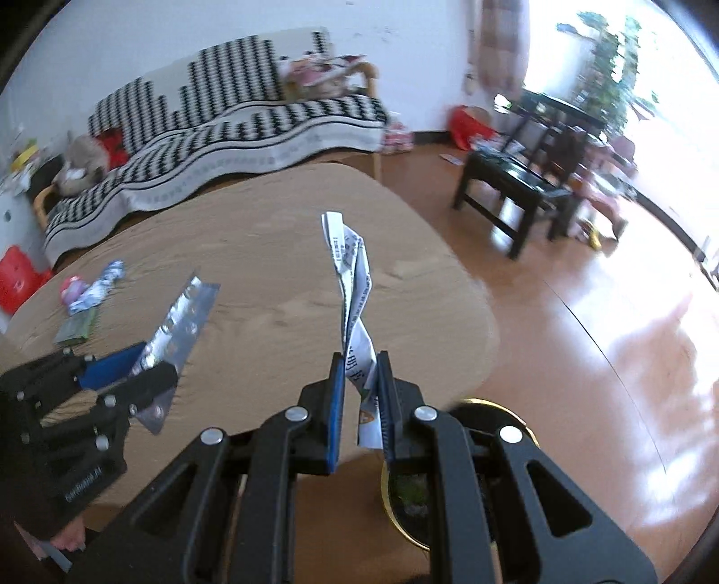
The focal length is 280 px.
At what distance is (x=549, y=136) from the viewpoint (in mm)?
882

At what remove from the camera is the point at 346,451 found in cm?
18.0

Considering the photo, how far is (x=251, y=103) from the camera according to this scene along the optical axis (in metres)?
1.07

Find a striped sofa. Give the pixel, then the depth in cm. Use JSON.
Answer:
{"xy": [225, 135], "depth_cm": 77.7}

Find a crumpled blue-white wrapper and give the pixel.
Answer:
(104, 281)

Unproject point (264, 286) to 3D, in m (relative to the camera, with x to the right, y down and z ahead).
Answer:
(-0.107, -0.009, 0.295)

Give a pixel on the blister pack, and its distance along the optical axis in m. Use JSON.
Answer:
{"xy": [187, 315], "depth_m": 0.145}

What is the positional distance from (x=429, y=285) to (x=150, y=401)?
0.27 metres

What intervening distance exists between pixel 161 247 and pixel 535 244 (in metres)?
1.30

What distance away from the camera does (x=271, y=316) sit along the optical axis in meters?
0.27

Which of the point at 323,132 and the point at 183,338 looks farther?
the point at 323,132

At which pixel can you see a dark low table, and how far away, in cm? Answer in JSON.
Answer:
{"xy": [512, 189], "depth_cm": 87.5}

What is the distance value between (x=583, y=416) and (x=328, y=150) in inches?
48.69

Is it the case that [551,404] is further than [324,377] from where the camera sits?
Yes

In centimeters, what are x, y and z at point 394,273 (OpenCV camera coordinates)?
(3.7, -2.3, 29.9)

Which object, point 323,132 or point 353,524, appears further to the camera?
point 323,132

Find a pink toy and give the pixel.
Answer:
[74, 288]

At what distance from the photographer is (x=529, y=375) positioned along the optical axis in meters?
0.65

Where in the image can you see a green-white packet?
(79, 328)

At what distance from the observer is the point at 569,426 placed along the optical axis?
20.73 inches

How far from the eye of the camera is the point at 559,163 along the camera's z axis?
0.87 metres

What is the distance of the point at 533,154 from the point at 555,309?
2.392ft

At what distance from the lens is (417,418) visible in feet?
0.24
